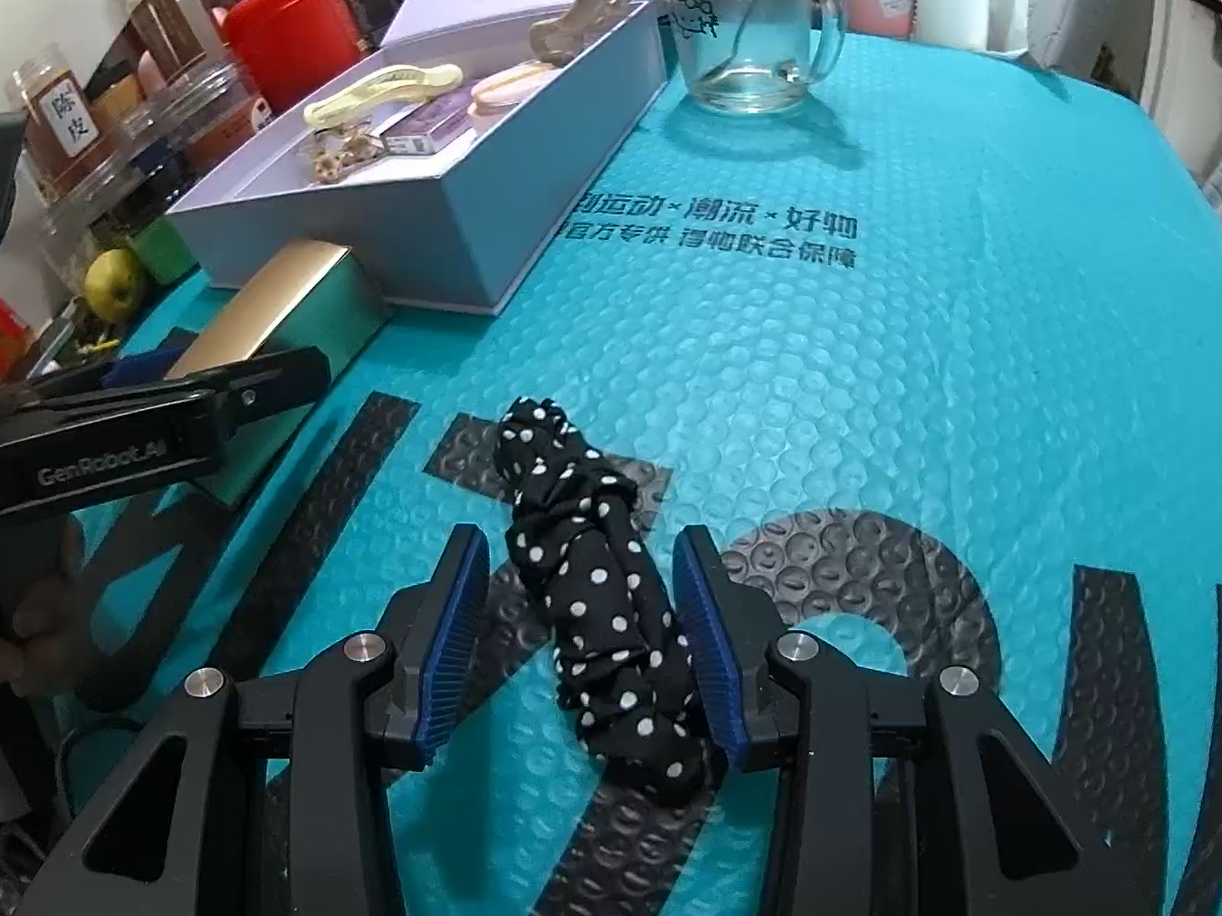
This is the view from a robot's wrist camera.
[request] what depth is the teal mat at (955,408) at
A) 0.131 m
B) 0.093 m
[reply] A
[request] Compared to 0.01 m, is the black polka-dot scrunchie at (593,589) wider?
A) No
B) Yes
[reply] B
